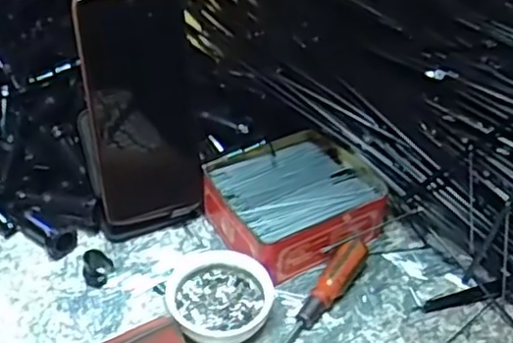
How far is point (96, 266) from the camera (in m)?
0.49
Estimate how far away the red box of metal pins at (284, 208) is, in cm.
54.9
